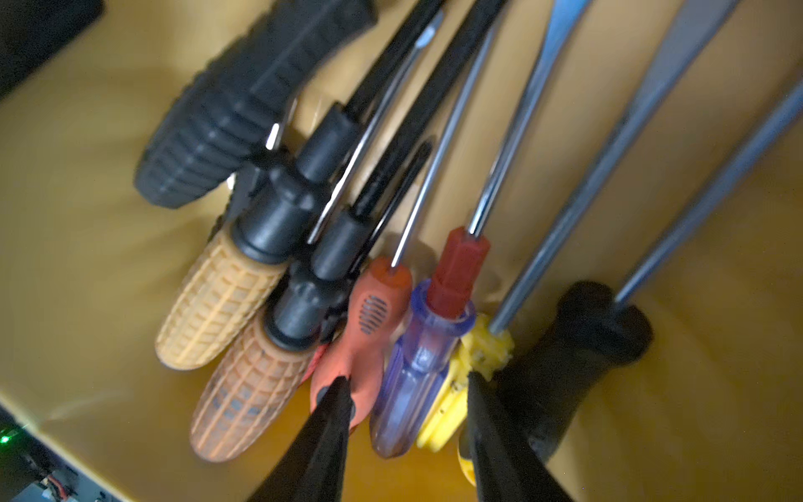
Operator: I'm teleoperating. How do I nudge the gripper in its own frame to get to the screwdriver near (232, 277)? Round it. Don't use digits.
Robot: five centimetres to the left, four centimetres up, one centimetre forward
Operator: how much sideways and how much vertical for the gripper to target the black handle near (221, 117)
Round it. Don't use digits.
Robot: five centimetres to the left, eight centimetres up
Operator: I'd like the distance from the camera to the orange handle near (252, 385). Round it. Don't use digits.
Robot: nine centimetres
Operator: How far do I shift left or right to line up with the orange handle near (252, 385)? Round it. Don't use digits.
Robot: five centimetres to the left
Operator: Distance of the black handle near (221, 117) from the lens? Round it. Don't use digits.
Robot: seven centimetres
